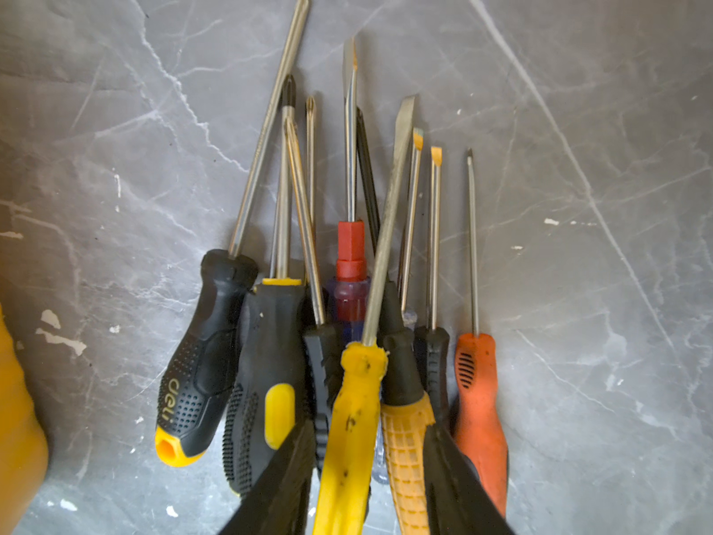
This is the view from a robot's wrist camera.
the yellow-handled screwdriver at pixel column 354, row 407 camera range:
3.7 in
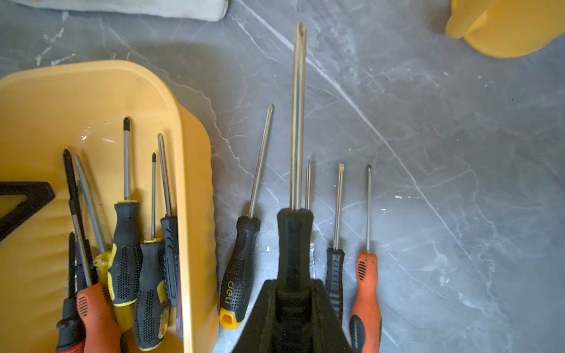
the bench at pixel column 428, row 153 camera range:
7.0 in
